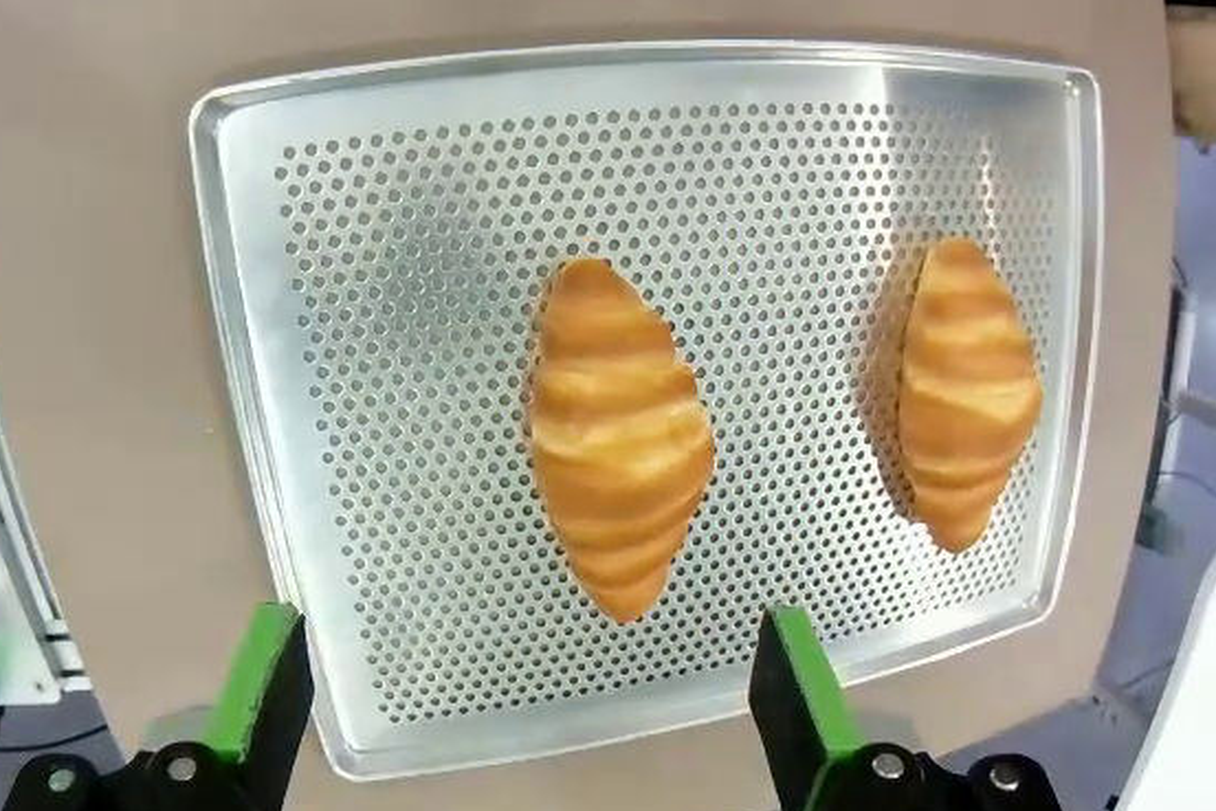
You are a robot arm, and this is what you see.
<question>So which one is bigger in real life, the golden croissant-shaped bread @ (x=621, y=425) or the perforated metal tray @ (x=390, y=207)?</question>
<answer>perforated metal tray</answer>
<question>If the perforated metal tray @ (x=390, y=207) were picked up and set down at the golden croissant-shaped bread, which way would it have moved across the image: left or right?</question>
<answer>right</answer>
<question>Up or down: where is the perforated metal tray @ (x=390, y=207) in the image relative to the golden croissant-shaped bread?</question>
<answer>up</answer>
